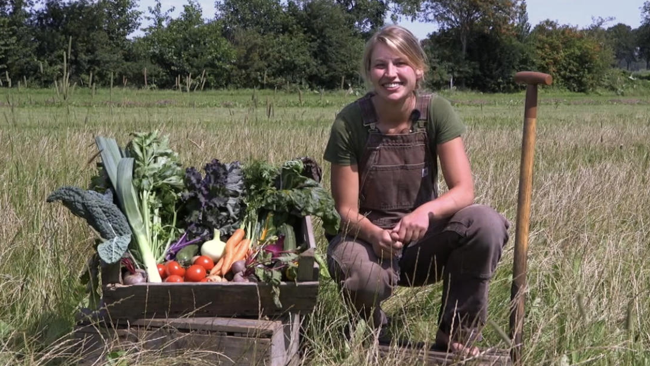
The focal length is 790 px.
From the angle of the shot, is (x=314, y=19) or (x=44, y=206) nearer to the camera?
(x=44, y=206)

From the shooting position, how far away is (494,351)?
8.57 ft

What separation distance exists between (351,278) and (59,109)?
919 centimetres

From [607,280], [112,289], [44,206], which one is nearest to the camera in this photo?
[112,289]

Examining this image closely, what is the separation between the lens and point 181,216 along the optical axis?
11.0ft

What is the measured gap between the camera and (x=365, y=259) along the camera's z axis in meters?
2.84

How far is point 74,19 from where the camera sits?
32669 millimetres

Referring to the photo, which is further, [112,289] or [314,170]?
[314,170]

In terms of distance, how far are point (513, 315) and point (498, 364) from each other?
0.73 feet

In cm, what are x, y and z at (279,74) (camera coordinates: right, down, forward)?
(-198, -472, 3445)

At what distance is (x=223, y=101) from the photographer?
69.8ft

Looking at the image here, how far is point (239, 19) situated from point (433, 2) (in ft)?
44.2

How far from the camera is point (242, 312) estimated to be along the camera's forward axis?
8.68 feet

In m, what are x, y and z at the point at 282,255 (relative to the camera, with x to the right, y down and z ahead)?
(-0.15, 0.26, 2.77)

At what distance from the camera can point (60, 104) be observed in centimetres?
499

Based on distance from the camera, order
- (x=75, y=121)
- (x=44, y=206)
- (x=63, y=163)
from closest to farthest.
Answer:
(x=44, y=206) < (x=63, y=163) < (x=75, y=121)

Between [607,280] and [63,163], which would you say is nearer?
[607,280]

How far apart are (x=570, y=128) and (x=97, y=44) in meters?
23.6

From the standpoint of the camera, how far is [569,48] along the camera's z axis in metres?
43.4

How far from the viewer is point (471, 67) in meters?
42.8

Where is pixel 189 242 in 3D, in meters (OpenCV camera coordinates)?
(-0.55, 0.24, 3.20)

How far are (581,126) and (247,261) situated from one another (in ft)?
26.8

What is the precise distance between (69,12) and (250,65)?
7793 millimetres
